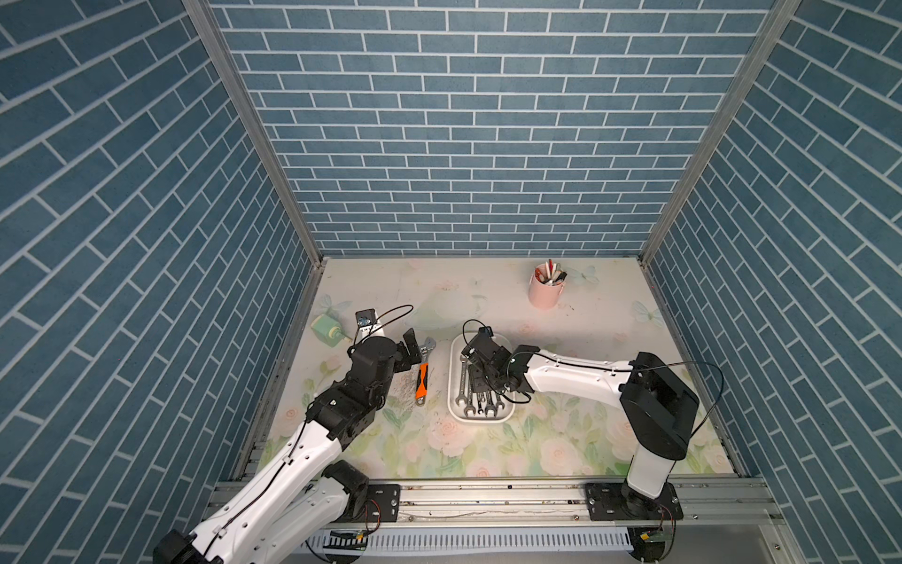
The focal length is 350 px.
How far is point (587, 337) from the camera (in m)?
1.027
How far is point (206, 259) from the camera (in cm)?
73.9
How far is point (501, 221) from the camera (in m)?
1.150
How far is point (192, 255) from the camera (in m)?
0.700
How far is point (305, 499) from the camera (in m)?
0.583
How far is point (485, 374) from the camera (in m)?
0.759
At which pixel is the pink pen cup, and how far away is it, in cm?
(543, 294), 103.6 cm
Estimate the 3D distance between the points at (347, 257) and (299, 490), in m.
0.897
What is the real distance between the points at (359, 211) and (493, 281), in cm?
49.2
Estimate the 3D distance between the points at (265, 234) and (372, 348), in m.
0.616
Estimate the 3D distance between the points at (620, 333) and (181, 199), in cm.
112.4
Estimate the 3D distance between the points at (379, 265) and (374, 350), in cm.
69.7
